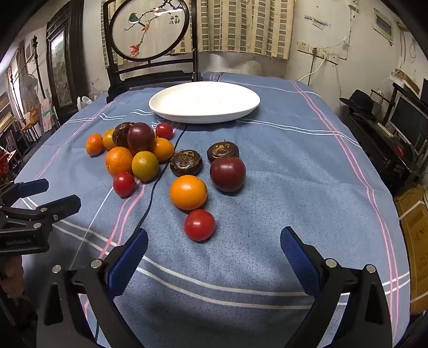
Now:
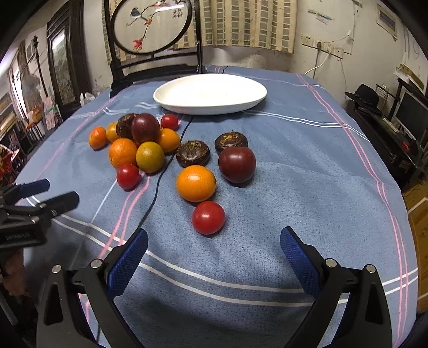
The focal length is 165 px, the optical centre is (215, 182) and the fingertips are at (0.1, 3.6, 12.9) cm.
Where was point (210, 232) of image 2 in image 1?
[201, 239]
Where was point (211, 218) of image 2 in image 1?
[202, 225]
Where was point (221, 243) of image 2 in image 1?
[211, 249]
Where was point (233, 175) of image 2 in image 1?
[224, 184]
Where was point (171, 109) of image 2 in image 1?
[166, 117]
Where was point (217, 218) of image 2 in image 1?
[207, 226]
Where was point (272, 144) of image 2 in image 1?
[263, 153]
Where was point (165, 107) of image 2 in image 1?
[160, 115]
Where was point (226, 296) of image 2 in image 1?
[216, 298]
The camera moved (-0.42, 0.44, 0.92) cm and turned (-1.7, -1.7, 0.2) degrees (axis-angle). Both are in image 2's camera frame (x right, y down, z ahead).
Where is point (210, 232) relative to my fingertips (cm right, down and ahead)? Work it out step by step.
Match in image 1: (201, 239)
Lens distortion: small
Corrected for the turn = (201, 239) rotated by (1.7, 1.7, -0.2) degrees = (206, 234)
Parallax in x = 206 - 210 = -4 px, too small to triangulate
Estimated depth ≈ 13.9 cm
Right of the camera ≈ -0.4 cm
Down from the camera ≈ 4.4 cm
From the fingertips = (right, down, depth) - fingertips = (-0.4, 4.4, 13.9) - (0.1, 3.6, 12.9) = (-0.5, 0.8, 1.0) cm
Is that point where the fingertips would close? maybe
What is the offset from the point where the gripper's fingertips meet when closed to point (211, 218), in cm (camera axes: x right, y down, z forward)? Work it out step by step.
Match in image 1: (202, 225)
Lens distortion: small
Corrected for the turn = (202, 225) rotated by (1.7, 1.7, -0.2) degrees = (207, 220)
Parallax in x = 207 - 211 = -4 px, too small to triangulate
Estimated depth ≈ 13.7 cm
Right of the camera = (x - centre x) · depth / focal length = (211 - 215) · 13.7 / 165 = -0.3 cm
Down from the camera = (y - centre y) · depth / focal length = (218 - 182) · 13.7 / 165 = 3.0 cm
From the fingertips = (right, down, depth) - fingertips = (-0.3, 3.0, 13.7) - (0.1, 3.6, 12.9) = (-0.4, -0.6, 0.8) cm
Is that point where the fingertips would close? maybe
